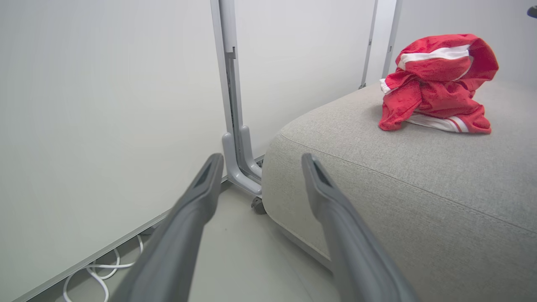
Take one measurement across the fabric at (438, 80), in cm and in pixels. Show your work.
Physical span: about 16.0 cm
Endpoints: (437, 128), (440, 35)
Apparent span = sqrt((440 - 437)^2 + (128 - 35)^2) = 93 px
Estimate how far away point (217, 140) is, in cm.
67.5
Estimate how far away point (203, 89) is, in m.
0.585
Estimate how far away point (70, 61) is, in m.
0.363
